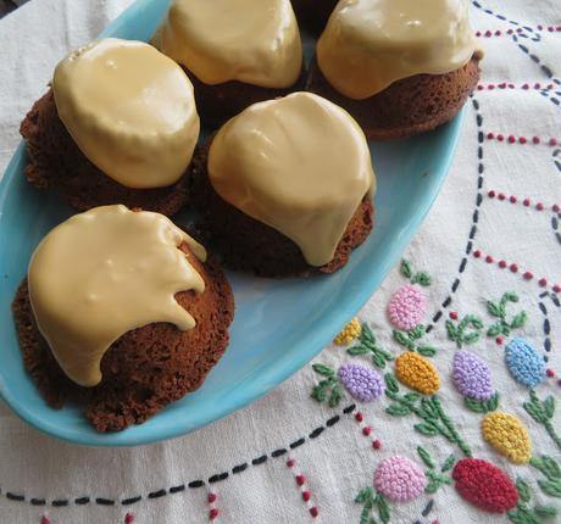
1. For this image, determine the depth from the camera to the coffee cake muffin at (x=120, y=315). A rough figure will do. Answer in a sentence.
The camera is 320 mm from the coffee cake muffin at (x=120, y=315).
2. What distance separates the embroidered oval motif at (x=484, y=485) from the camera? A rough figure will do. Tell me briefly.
358 mm.
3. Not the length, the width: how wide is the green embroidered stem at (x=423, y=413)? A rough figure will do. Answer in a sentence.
My estimate is 14 mm.
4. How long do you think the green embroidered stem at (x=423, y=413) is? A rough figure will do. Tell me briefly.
Approximately 41 mm.
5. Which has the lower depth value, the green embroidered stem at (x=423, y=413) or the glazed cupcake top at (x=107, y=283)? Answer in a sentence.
The nearer one is the glazed cupcake top.
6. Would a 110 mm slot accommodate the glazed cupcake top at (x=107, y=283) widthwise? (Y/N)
Y.
